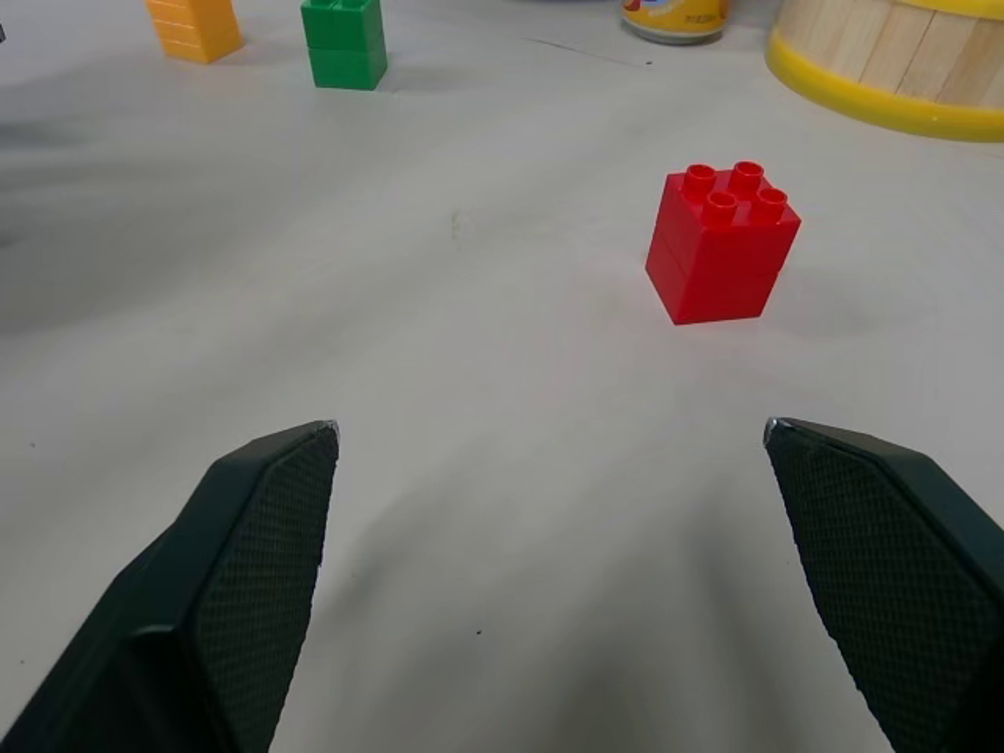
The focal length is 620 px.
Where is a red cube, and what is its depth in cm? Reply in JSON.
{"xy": [722, 240], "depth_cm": 16.9}
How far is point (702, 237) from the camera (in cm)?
16.8
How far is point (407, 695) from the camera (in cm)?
11.5
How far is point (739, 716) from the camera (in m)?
0.111
